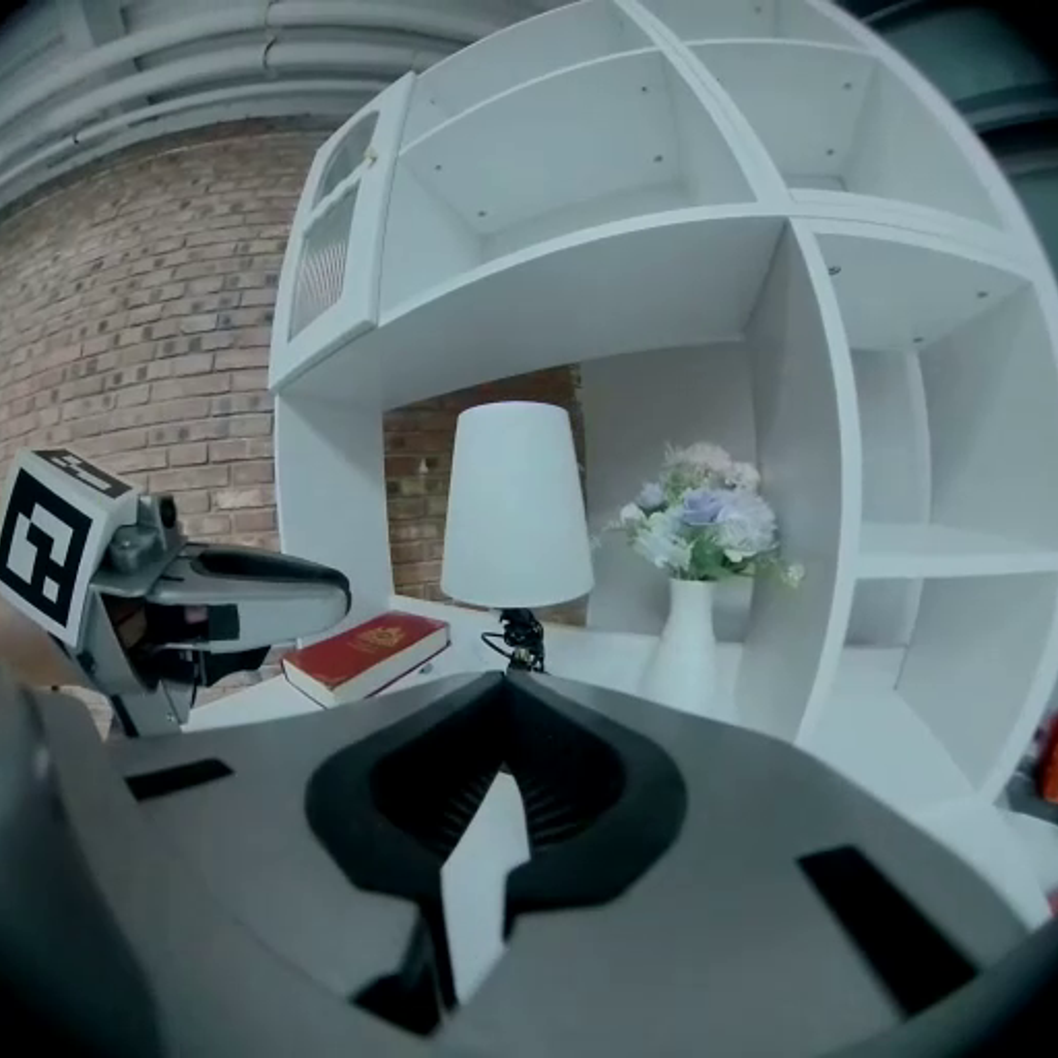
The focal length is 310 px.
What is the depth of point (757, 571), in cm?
28.6
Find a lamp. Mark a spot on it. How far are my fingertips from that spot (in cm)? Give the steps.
Where the fingertips would meet: at (493, 669), depth ≈ 10.7 cm
Lamp: at (517, 530), depth ≈ 24.8 cm
Forward = object depth − fingertip depth = 24.8 − 10.7 = 14.1 cm
Right of the fingertips ≈ 1.1 cm
Down from the fingertips ≈ -4.7 cm
Distance = √(forward² + right² + down²) = √(14.1² + 1.1² + (-4.7)²) = 14.9 cm
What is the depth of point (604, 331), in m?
0.344
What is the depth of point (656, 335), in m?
0.344
